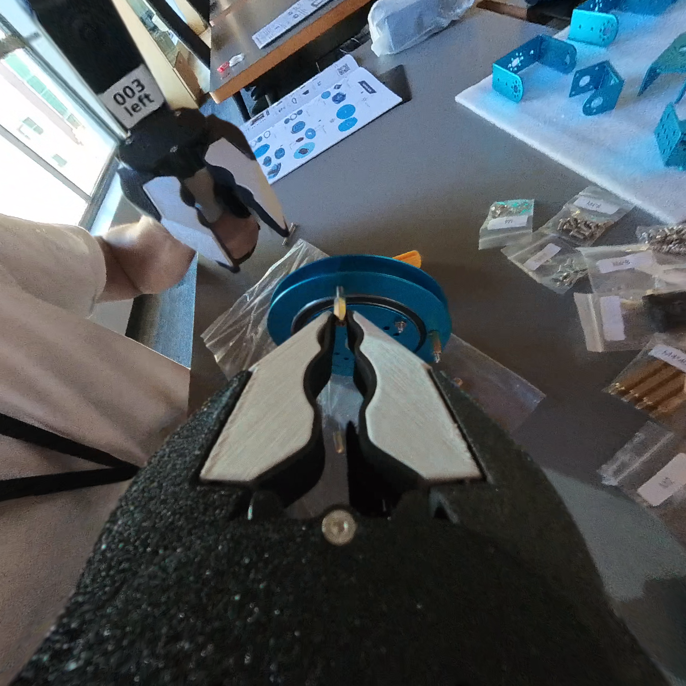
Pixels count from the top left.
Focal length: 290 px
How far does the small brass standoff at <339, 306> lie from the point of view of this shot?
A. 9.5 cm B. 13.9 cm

B.

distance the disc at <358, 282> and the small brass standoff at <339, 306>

1.8 cm

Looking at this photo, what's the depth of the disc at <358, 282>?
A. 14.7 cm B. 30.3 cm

A.

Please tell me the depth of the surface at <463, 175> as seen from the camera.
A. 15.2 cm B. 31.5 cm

B.

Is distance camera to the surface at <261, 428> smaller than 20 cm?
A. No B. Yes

B.

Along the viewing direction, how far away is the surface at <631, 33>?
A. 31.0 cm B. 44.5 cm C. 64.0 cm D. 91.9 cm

A.

